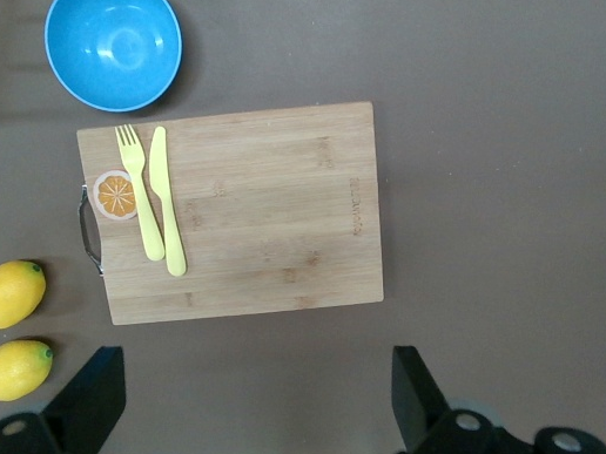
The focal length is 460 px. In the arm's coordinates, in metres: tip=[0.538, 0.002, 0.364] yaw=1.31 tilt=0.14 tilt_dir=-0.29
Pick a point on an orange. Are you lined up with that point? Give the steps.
Orange: pixel (113, 188)
Going straight down, the gripper lands at: (279, 168)
Gap right in the image ~ -0.188 m
Gap up in the image ~ -0.018 m
Image right, in the arm's axes = (cos(yaw), sin(yaw)) = (cos(1.31), sin(1.31)) = (0.258, 0.966)
Image up, in the arm's axes = (-sin(yaw), cos(yaw)) = (-0.966, 0.258)
Move = gap right * image right + gap up * image up = -0.188 * (0.258, 0.966) + (-0.018) * (-0.966, 0.258) = (-0.031, -0.186) m
Target = tip + move = (0.538, 0.002) + (-0.031, -0.186) = (0.507, -0.184) m
Distance to move = sqrt((-0.031)**2 + (-0.186)**2) = 0.189 m
Lined up (within 0.02 m)? 0.189 >= 0.02, so no
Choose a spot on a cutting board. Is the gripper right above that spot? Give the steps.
Cutting board: pixel (275, 185)
Going straight down, the gripper lands at: (279, 168)
Gap right in the image ~ -0.005 m
Gap up in the image ~ -0.020 m
Image right, in the arm's axes = (cos(yaw), sin(yaw)) = (cos(1.31), sin(1.31)) = (0.258, 0.966)
Image up, in the arm's axes = (-sin(yaw), cos(yaw)) = (-0.966, 0.258)
Move = gap right * image right + gap up * image up = -0.005 * (0.258, 0.966) + (-0.020) * (-0.966, 0.258) = (0.018, -0.010) m
Target = tip + move = (0.538, 0.002) + (0.018, -0.010) = (0.556, -0.008) m
Distance to move = sqrt(0.018**2 + (-0.010)**2) = 0.021 m
Lined up (within 0.02 m)? 0.021 >= 0.02, so no
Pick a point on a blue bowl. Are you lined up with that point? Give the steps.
Blue bowl: pixel (113, 41)
Going straight down, the gripper lands at: (279, 168)
Gap right in the image ~ -0.175 m
Gap up in the image ~ 0.141 m
Image right, in the arm's axes = (cos(yaw), sin(yaw)) = (cos(1.31), sin(1.31)) = (0.258, 0.966)
Image up, in the arm's axes = (-sin(yaw), cos(yaw)) = (-0.966, 0.258)
Move = gap right * image right + gap up * image up = -0.175 * (0.258, 0.966) + 0.141 * (-0.966, 0.258) = (-0.181, -0.133) m
Target = tip + move = (0.538, 0.002) + (-0.181, -0.133) = (0.357, -0.131) m
Distance to move = sqrt((-0.181)**2 + (-0.133)**2) = 0.225 m
Lined up (within 0.02 m)? 0.225 >= 0.02, so no
